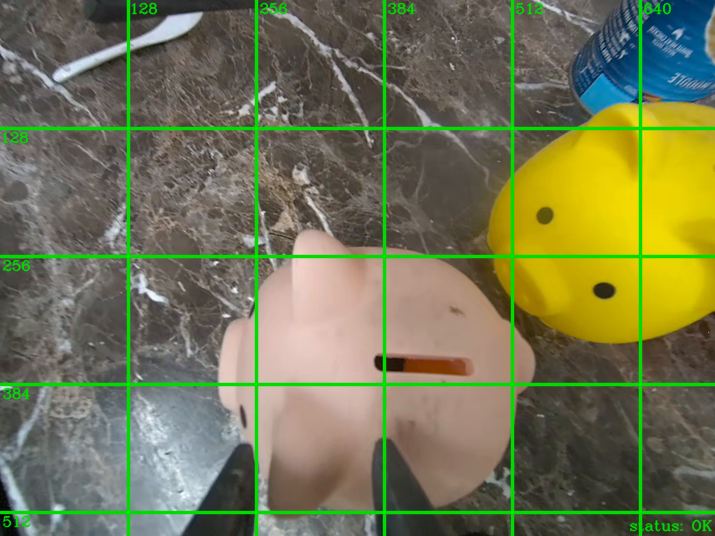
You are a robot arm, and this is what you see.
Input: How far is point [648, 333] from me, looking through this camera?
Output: 6.6in.
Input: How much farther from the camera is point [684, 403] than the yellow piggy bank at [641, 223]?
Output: 3.1in.
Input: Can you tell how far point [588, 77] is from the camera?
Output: 10.9in.
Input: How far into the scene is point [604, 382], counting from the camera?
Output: 8.9in.
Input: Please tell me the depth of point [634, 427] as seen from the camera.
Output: 8.6in.
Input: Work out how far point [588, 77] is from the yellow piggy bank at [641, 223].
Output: 7.1in.
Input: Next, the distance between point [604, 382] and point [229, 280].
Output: 9.1in.
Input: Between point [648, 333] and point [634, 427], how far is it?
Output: 3.3in.
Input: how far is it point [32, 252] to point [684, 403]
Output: 16.1in.
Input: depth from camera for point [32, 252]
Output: 8.0in.
